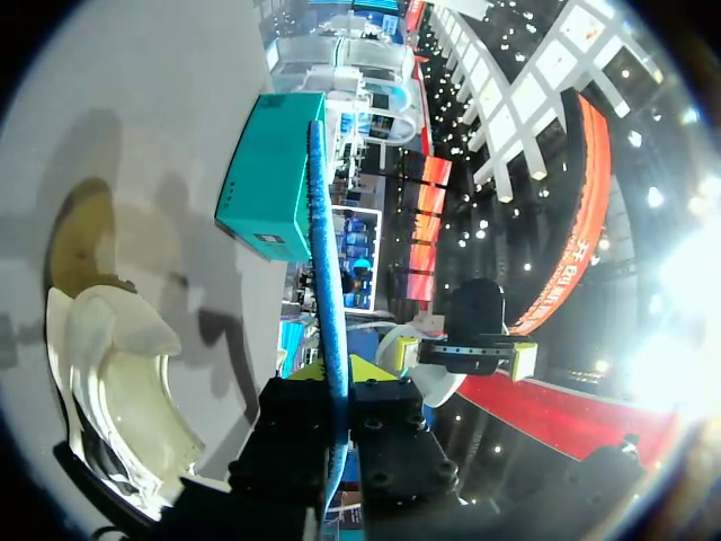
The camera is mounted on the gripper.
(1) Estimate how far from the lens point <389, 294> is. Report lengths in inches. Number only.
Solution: 261.1
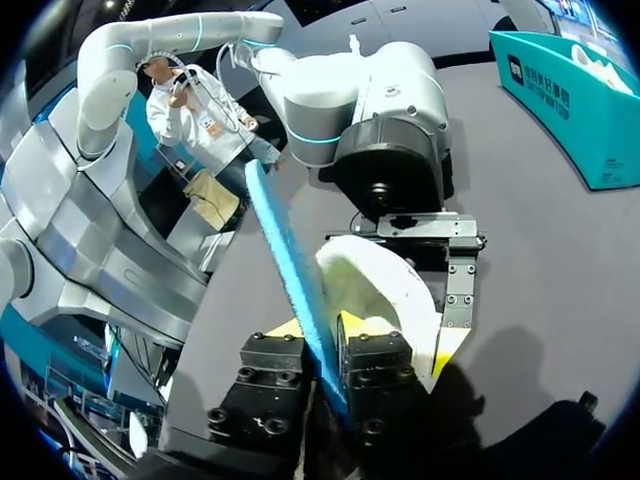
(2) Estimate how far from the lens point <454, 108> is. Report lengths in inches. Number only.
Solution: 12.7
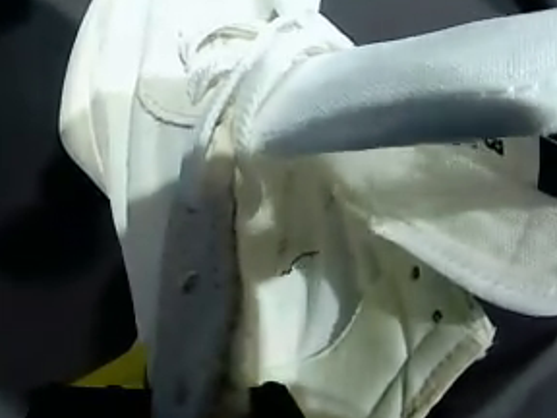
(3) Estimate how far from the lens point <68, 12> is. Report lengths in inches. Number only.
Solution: 6.9
